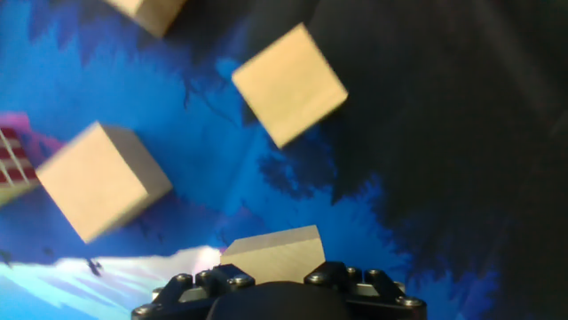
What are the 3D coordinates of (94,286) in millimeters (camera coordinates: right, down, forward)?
(-164, 111, 343)

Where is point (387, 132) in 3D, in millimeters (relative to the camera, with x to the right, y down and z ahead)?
(84, -20, 334)

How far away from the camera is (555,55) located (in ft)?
1.08

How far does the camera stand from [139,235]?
0.34 meters

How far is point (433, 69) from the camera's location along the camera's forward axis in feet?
1.09

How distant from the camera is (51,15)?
0.34 m

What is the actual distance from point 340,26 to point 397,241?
185 millimetres

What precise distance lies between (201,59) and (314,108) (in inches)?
4.64

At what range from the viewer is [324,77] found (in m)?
0.28

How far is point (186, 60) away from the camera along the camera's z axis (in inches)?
13.25

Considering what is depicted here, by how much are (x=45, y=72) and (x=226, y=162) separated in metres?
0.17

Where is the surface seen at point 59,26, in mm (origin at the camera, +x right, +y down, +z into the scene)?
(-190, -109, 337)

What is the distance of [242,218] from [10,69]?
0.23 metres

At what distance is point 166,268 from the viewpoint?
34.2 cm

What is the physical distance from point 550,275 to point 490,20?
217mm

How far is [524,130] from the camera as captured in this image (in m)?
0.33

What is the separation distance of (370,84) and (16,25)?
302 millimetres

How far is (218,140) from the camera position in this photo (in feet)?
1.11
